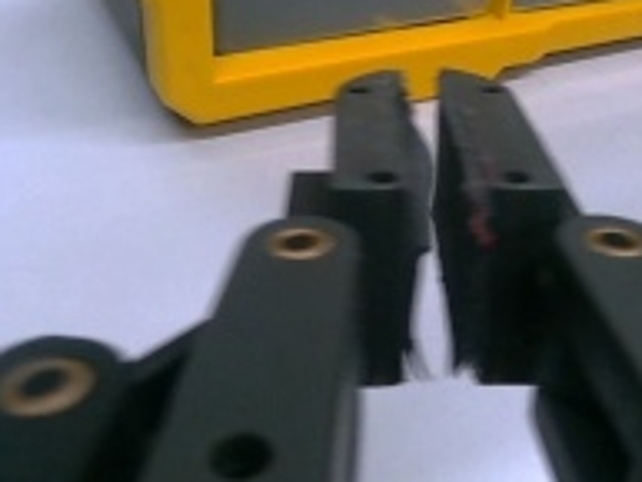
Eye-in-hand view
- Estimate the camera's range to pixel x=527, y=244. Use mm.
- ~87mm
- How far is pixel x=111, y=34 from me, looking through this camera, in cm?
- ~30.0cm
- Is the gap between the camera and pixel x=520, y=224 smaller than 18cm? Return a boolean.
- true
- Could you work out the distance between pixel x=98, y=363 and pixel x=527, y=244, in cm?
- ~5.0cm
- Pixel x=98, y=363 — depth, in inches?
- ~2.6in
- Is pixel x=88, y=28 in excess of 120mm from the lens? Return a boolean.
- true
